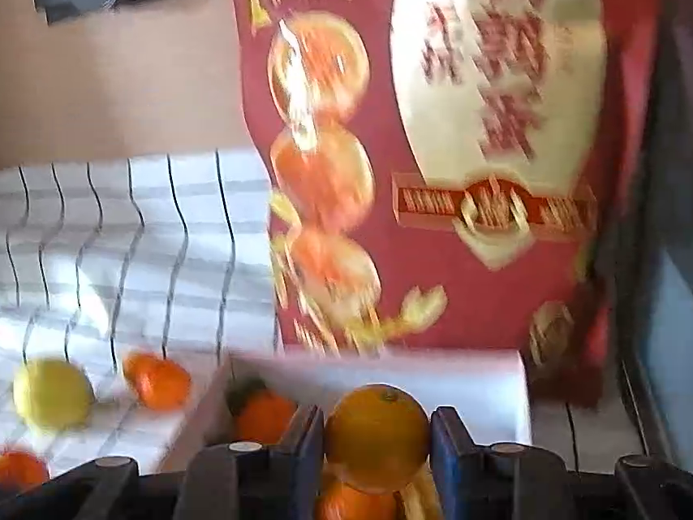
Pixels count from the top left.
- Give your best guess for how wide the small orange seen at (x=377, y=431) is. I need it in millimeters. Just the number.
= 23
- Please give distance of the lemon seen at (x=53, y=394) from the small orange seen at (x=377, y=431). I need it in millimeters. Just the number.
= 368
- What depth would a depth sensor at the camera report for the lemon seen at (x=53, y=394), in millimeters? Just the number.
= 399
